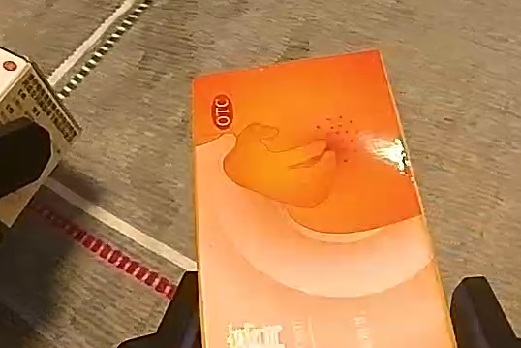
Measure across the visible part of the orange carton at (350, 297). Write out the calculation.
Actual span: about 4.5 cm
Opposite edges: (199, 319), (442, 284)
Apparent span = sqrt((442 - 199)^2 + (319 - 284)^2) = 246 px
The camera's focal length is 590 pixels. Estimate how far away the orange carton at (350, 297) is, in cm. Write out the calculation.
Depth = focal length * actual span / apparent span = 590 * 4.5 / 246 = 10.8 cm
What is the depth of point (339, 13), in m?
0.23
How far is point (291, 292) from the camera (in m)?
0.11
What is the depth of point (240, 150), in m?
0.12
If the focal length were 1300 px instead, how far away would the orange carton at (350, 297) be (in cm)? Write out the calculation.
Depth = focal length * actual span / apparent span = 1300 * 4.5 / 246 = 23.8 cm
